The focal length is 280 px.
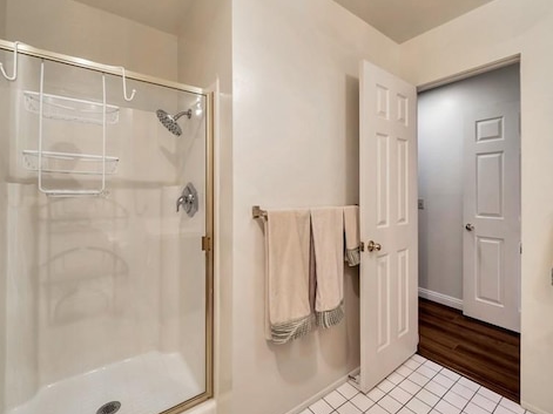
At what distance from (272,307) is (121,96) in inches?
56.1

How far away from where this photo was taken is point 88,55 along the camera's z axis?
1826 mm

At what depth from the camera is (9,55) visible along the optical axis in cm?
119

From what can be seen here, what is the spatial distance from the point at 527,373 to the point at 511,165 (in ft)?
5.36

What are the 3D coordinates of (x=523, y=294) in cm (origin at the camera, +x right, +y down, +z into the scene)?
(139, 50, 145)

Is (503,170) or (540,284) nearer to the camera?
(540,284)

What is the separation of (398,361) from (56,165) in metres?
2.52

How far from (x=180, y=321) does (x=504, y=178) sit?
285 centimetres

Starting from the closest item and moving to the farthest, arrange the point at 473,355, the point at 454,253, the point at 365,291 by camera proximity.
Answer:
1. the point at 365,291
2. the point at 473,355
3. the point at 454,253

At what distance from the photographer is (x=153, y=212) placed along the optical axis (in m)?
2.00

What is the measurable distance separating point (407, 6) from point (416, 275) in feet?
5.95

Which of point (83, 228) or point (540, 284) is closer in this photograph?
point (540, 284)

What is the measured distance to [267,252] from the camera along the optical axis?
1.34 meters

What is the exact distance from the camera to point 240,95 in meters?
1.30

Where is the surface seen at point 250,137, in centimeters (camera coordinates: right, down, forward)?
(-12, -33, 133)

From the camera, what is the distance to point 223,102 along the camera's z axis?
4.52 feet

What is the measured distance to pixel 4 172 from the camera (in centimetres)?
154

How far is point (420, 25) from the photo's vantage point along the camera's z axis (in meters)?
1.78

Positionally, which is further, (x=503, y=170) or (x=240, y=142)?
(x=503, y=170)

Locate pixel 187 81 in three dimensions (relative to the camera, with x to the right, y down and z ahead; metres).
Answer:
(-0.59, -0.85, 1.89)

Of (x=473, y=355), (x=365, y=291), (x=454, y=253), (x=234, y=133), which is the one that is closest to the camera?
(x=234, y=133)

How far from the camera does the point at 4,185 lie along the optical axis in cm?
155

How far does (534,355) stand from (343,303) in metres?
1.07
